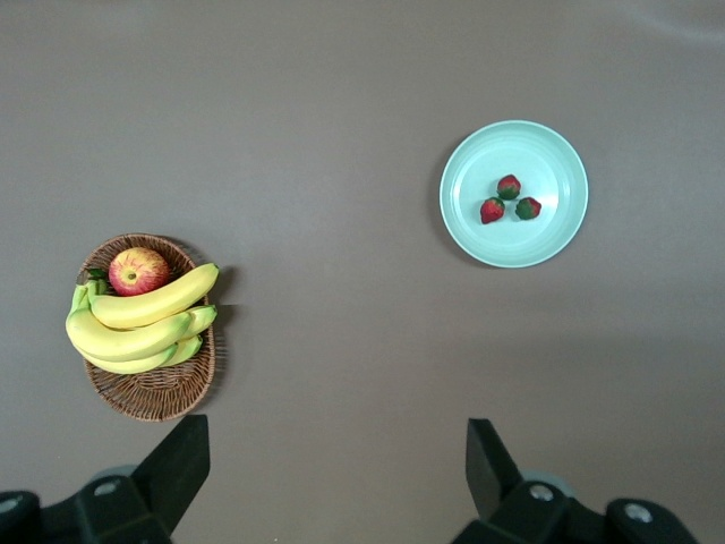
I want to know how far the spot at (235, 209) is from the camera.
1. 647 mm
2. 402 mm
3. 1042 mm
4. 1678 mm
1
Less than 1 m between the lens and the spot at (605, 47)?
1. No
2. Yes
2
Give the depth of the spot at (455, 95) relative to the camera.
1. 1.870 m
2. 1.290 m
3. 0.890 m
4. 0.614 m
4
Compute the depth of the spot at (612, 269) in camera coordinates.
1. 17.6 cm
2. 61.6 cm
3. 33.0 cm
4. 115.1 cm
2
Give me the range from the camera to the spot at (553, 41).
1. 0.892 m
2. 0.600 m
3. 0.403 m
2
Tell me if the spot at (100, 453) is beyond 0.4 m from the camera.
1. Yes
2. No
1
